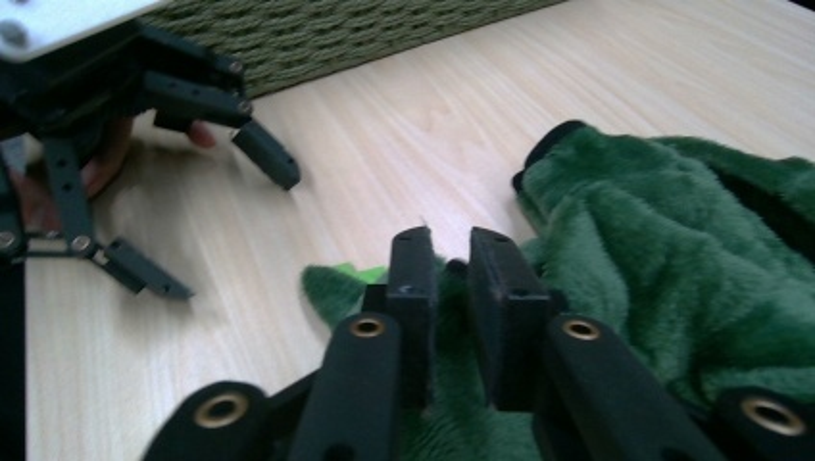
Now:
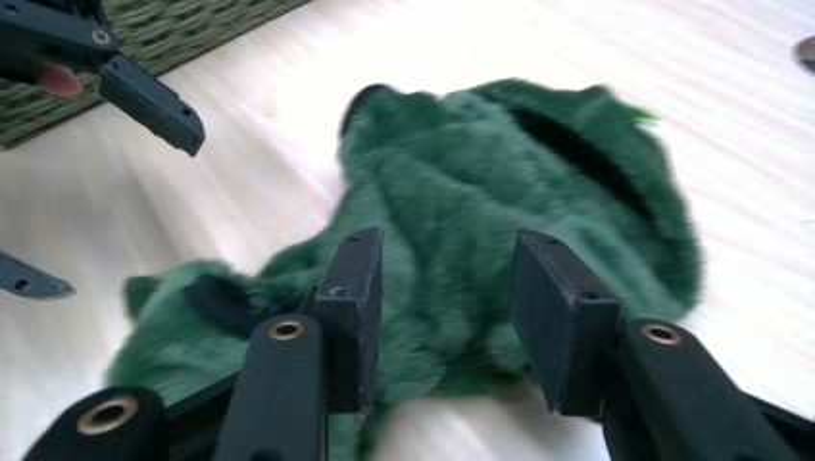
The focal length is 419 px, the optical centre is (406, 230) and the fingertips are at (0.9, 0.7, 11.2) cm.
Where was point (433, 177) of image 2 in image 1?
[657, 217]
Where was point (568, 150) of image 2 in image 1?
[770, 217]
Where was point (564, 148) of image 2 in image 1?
[766, 214]
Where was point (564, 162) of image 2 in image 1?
[768, 227]
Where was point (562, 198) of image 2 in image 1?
[782, 260]
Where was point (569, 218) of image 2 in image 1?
[791, 280]
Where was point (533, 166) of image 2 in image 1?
[750, 224]
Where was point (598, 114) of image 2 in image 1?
[810, 188]
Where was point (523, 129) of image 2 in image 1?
[728, 188]
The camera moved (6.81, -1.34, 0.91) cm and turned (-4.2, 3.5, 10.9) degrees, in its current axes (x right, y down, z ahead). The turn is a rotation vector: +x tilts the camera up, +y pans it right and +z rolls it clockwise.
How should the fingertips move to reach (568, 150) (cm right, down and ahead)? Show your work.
In image 1: (770, 217)
Lens distortion: small
Without the rotation = (770, 217) rotated by (4.2, -3.5, -10.9) degrees = (720, 124)
Parallax in x = 720 - 568 = 152 px
Pixels from centre = 720 - 406 = 314 px
Depth = (focal length · move right - pixels from centre · move ahead) / parallax = (419 · 6.81 - 314 · 0.91) / 152 = (2853.39 - 285.74) / 152 = 2567.65 / 152 = 16.9 cm
Right of the camera = (x - centre x) · depth / focal length = (568 - 406) · 16.9 / 419 = 6.5 cm
Down from the camera = (y - centre y) · depth / focal length = (150 - 230) · 16.9 / 419 = -3.2 cm
Offset = (right, down, depth) - fingertips = (6.5, -3.2, 16.9) - (0.9, 0.7, 11.2) = (5.6, -3.9, 5.7) cm
Would the fingertips close on that exact spot? no
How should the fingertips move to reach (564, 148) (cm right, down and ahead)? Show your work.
In image 1: (766, 214)
Lens distortion: small
Without the rotation = (766, 214) rotated by (4.2, -3.5, -10.9) degrees = (716, 122)
Parallax in x = 716 - 564 = 152 px
Pixels from centre = 716 - 406 = 310 px
Depth = (focal length · move right - pixels from centre · move ahead) / parallax = (419 · 6.81 - 310 · 0.91) / 152 = (2853.39 - 282.1) / 152 = 2571.29 / 152 = 16.9 cm
Right of the camera = (x - centre x) · depth / focal length = (564 - 406) · 16.9 / 419 = 6.4 cm
Down from the camera = (y - centre y) · depth / focal length = (148 - 230) · 16.9 / 419 = -3.3 cm
Offset = (right, down, depth) - fingertips = (6.4, -3.3, 16.9) - (0.9, 0.7, 11.2) = (5.5, -4.0, 5.7) cm
Would the fingertips close on that exact spot? no
